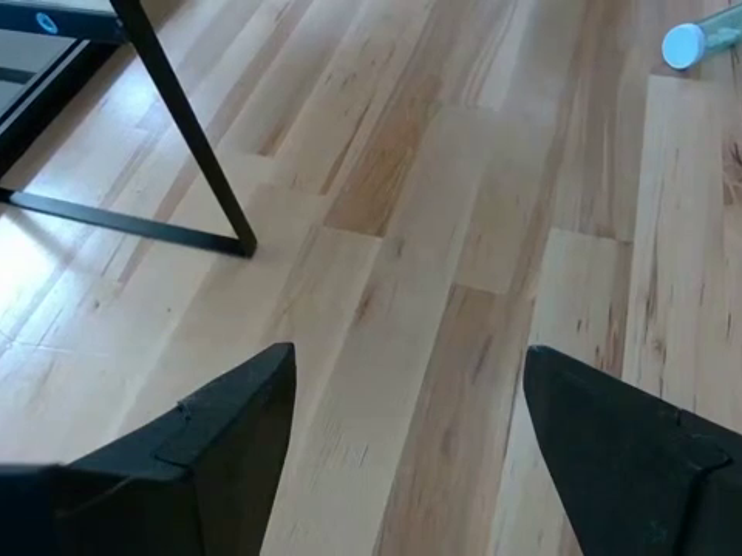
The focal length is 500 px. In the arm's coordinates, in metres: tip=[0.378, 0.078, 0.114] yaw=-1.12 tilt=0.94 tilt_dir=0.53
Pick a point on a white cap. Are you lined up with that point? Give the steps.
White cap: at (685, 37)
Where the gripper would land, going straight down: (431, 485)
Error right in the image ≈ 0.181 m
Error up in the image ≈ 0.261 m
Image right, in the arm's axes = (cos(yaw), sin(yaw)) = (cos(-1.12), sin(-1.12)) = (0.436, -0.900)
Image up, in the arm's axes = (-sin(yaw), cos(yaw)) = (0.900, 0.436)
Move = error right × image right + error up × image up = 0.181 × (0.436, -0.900) + 0.261 × (0.900, 0.436) = (0.314, -0.049) m
Goal = tip + move = (0.378, 0.078) + (0.314, -0.049) = (0.692, 0.029) m
Distance to move = √(0.314² + (-0.049)²) = 0.318 m
Lined up (within 0.02 m)? 0.318 ≥ 0.02, so no
